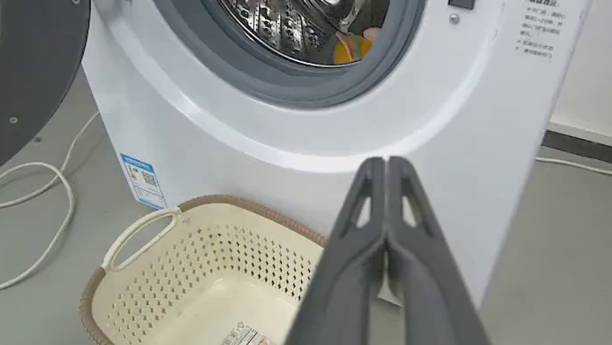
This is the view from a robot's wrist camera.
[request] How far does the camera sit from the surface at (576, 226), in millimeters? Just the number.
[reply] 750
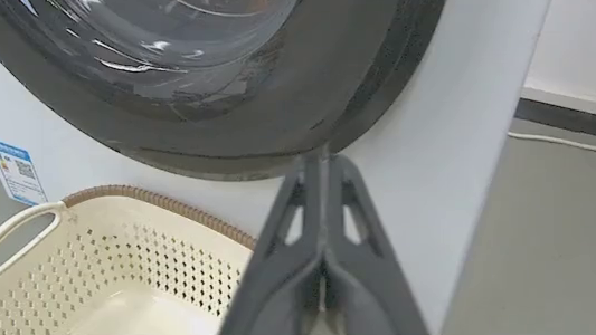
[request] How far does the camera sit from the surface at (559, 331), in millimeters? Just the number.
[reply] 669
